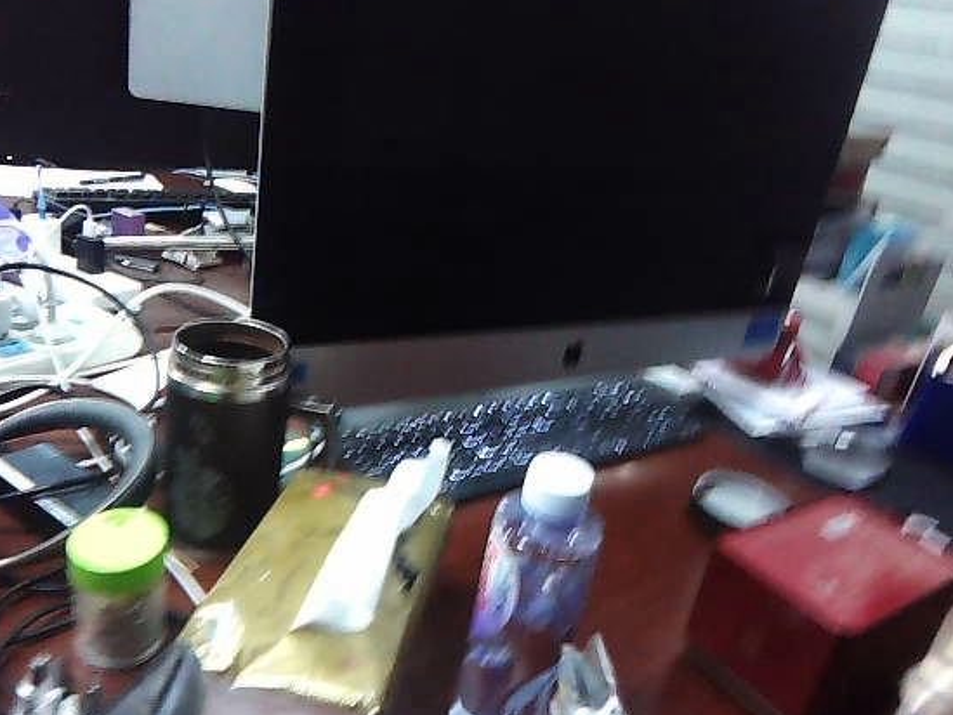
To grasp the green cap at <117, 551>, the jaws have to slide left.
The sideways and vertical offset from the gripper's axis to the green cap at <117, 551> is 18 centimetres left and 24 centimetres down.
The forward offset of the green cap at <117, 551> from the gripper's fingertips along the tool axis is 25 centimetres.
